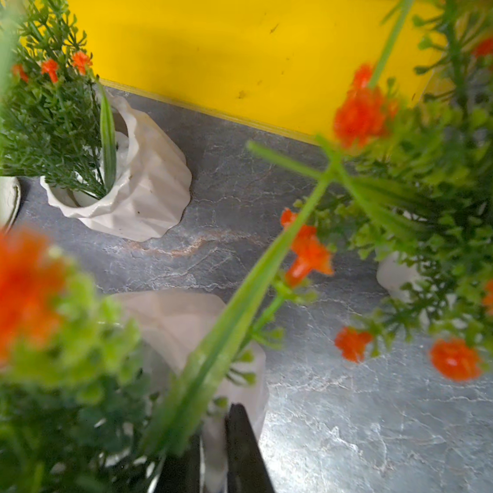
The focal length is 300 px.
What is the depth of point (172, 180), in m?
0.221
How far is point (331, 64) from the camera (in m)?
0.215
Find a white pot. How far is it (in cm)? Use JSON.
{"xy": [146, 200], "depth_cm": 20.6}
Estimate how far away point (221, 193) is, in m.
0.246
